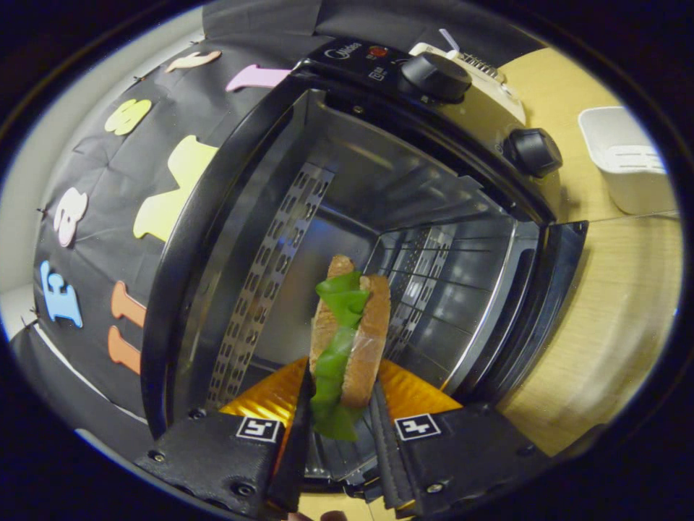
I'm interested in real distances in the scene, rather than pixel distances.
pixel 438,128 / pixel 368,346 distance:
4.8 inches
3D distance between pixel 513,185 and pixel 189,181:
24.9 inches
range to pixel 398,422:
2.5 inches
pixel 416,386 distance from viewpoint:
3.8 inches
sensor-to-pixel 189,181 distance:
18.0 inches
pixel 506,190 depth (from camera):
4.0 inches
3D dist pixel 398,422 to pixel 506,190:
5.4 inches
